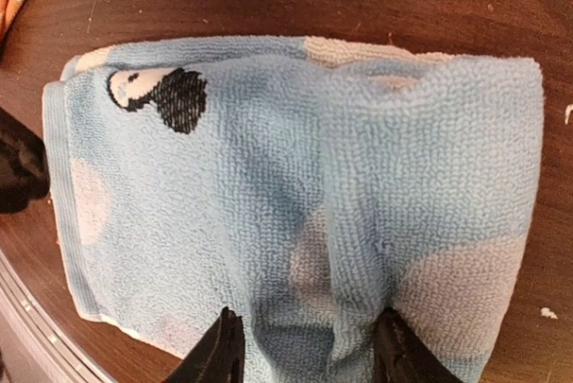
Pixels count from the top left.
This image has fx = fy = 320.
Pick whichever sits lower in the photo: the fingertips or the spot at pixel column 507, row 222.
the fingertips
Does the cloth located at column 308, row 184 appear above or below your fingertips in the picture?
above
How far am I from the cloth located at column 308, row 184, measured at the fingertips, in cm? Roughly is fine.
5
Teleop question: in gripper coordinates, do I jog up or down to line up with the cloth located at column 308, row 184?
up
